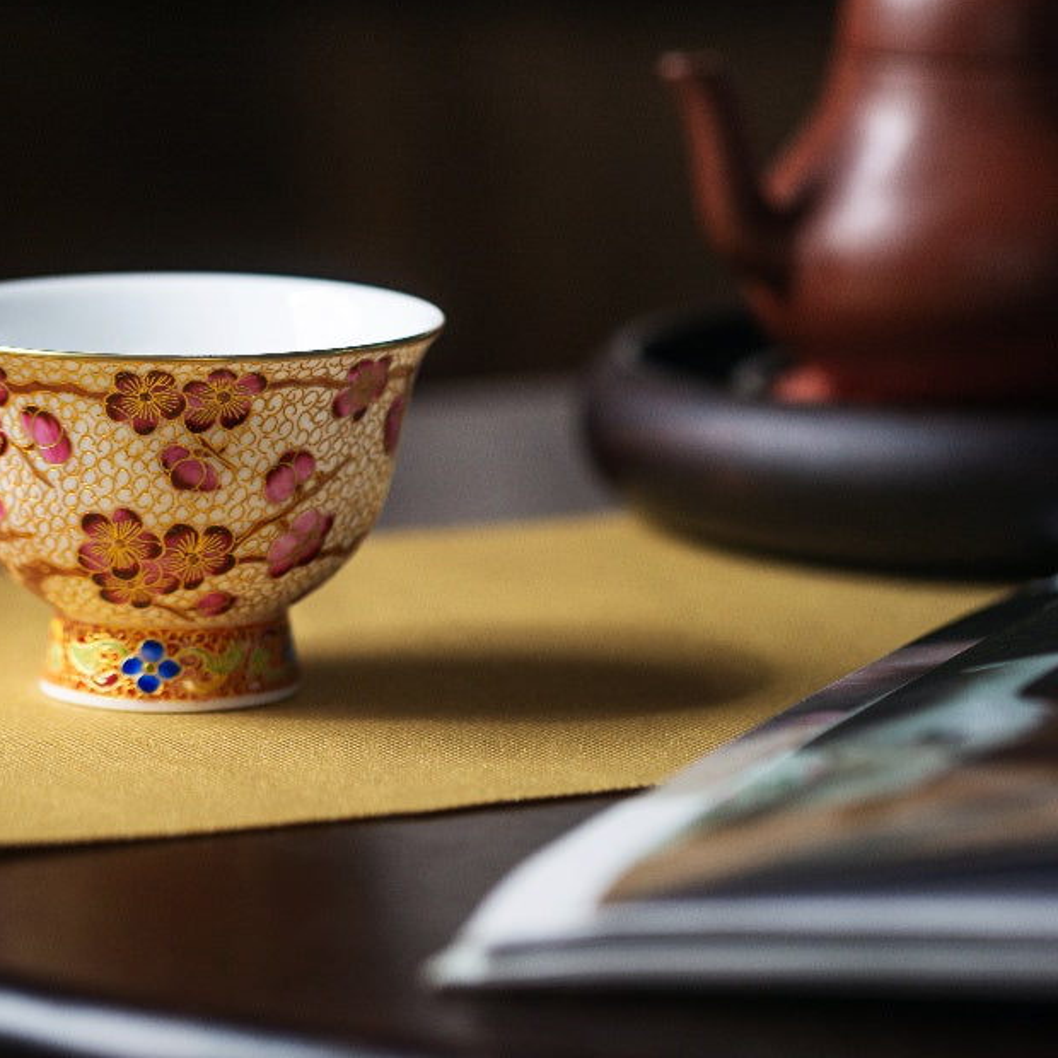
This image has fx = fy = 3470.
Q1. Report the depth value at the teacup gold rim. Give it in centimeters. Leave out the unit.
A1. 46.3

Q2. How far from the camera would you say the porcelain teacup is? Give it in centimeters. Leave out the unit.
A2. 46.8

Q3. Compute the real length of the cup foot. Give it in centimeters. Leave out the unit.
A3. 3.5

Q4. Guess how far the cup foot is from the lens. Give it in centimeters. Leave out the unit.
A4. 47.9

